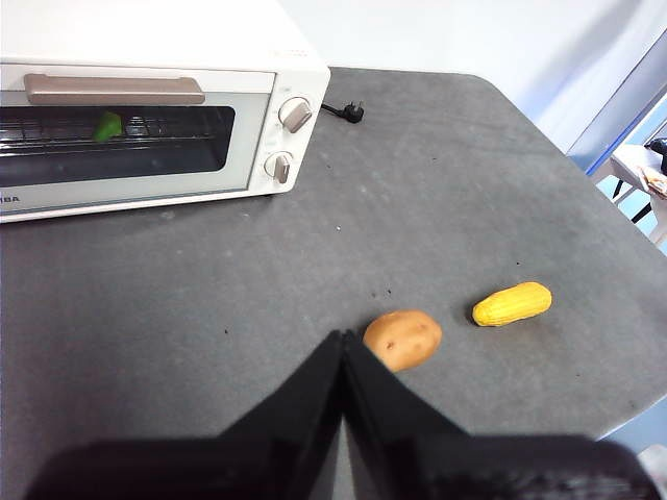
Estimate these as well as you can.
forward fingertip travel left to the beige handle near (56, 91):
10.7 in
forward fingertip travel left to the potato near (403, 338):
12.7 in
Up/down (gripper camera) from the gripper axis to the beige handle near (56, 91):
Up
the potato near (403, 338) L/R of the gripper:
Right
the beige handle near (56, 91) horizontal side vs hand:
Left
